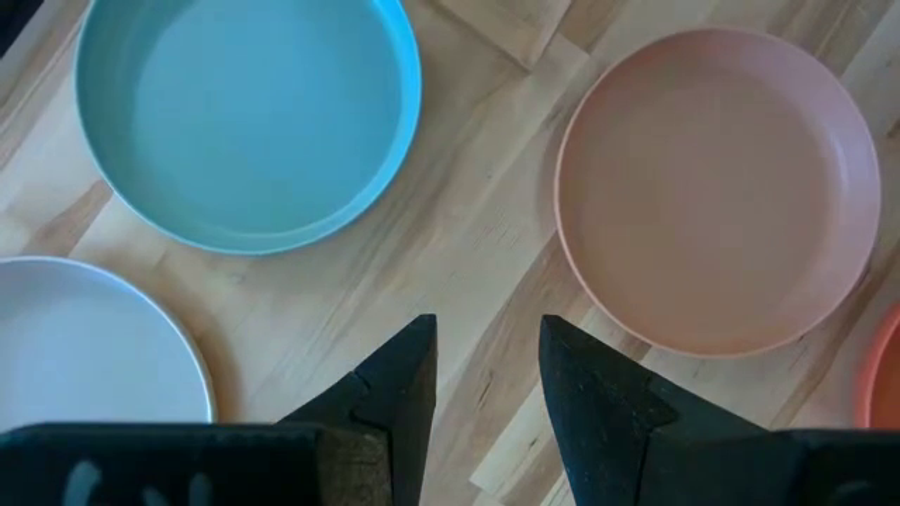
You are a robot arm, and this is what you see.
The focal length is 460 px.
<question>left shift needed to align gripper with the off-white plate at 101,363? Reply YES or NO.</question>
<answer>YES.</answer>
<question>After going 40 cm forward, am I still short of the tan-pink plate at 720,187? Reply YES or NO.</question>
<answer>NO.</answer>
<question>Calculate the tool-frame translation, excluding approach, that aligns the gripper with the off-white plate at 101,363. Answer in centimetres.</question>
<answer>It's 21.5 cm to the left and 9.3 cm down in the gripper's frame.</answer>
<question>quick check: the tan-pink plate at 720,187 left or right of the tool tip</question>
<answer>I'm going with right.</answer>
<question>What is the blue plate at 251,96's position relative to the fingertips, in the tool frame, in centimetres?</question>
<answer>12.9 cm to the left, 5.4 cm up and 18.3 cm forward.</answer>
